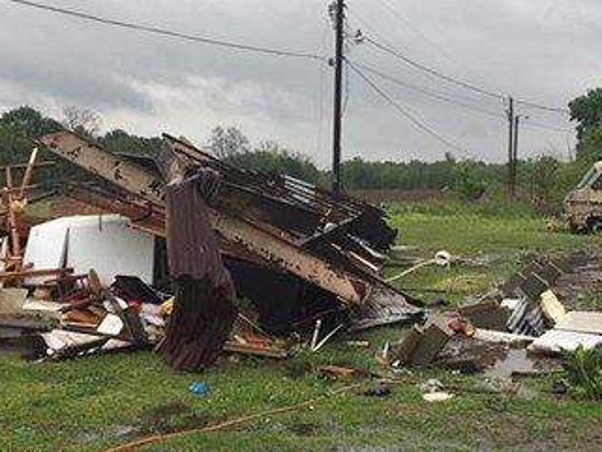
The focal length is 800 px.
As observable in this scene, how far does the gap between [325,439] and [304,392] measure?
4.29 feet

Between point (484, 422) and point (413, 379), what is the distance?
1.39 meters

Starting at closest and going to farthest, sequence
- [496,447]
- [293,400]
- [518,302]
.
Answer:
[496,447] < [293,400] < [518,302]

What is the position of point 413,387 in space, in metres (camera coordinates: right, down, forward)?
(0.98, 1.41, 7.11)

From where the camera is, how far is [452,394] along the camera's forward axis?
6.84 m

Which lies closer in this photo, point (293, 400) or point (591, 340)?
point (293, 400)

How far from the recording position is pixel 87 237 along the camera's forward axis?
11.2m

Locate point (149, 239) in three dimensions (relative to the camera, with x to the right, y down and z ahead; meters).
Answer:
(-2.15, 0.19, 11.19)

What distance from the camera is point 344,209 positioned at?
51.6ft

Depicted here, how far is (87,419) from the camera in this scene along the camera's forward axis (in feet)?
19.4

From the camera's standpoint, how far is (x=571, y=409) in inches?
250

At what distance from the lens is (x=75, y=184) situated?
11.6m

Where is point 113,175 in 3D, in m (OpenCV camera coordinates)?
(-2.34, -0.63, 9.85)

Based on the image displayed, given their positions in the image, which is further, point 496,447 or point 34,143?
point 34,143

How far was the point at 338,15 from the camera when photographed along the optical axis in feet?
97.1

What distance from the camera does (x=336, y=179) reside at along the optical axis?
28285 millimetres

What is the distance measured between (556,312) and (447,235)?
58.8 ft

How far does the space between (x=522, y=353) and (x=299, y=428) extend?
3.66 metres

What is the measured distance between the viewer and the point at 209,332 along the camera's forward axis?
775cm

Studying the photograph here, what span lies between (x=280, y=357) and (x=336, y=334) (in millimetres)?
1461

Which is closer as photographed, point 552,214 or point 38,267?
point 38,267

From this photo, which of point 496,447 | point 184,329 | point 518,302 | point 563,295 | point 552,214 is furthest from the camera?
point 552,214

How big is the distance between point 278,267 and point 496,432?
12.1ft
